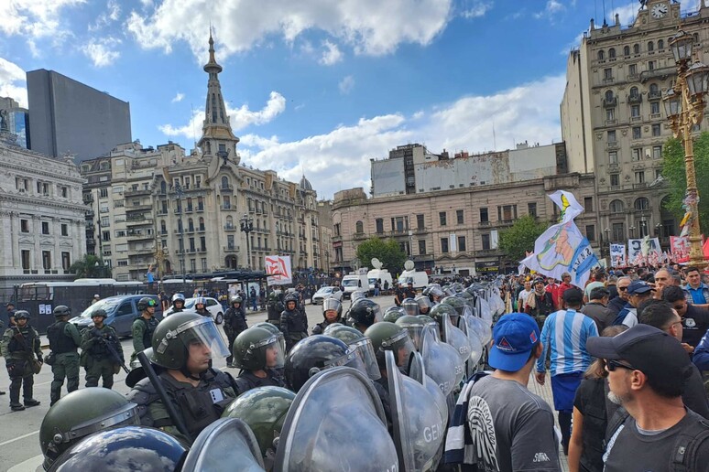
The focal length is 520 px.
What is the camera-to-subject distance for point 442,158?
2741 inches

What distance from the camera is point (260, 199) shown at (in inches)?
3007

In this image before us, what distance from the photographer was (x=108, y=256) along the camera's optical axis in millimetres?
74062

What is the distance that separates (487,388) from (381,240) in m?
59.3

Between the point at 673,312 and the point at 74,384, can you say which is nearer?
the point at 673,312

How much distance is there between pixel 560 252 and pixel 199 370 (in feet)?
33.2

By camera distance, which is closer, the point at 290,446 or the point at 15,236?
the point at 290,446

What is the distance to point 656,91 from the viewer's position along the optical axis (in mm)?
53750

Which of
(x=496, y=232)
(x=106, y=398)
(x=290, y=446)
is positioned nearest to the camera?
(x=290, y=446)

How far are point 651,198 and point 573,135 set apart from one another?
41.3ft

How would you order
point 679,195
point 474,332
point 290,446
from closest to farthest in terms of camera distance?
point 290,446, point 474,332, point 679,195

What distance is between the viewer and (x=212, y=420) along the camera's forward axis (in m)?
3.24

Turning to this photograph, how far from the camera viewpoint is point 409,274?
121 feet

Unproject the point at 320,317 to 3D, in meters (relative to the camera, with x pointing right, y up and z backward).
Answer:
(-1.70, -4.07, -25.55)

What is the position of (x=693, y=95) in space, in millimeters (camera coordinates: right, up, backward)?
(6212, 2574, -9430)

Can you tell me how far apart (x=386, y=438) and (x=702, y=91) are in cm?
1019

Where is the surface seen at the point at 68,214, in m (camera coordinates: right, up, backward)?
(-31.84, 2.39, -57.31)

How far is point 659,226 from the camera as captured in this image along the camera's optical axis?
51.7 metres

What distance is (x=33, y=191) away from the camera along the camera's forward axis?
53000mm

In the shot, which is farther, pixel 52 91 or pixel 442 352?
pixel 52 91

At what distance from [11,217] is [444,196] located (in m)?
46.0

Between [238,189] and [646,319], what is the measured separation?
70208mm

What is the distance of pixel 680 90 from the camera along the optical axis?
1033 centimetres
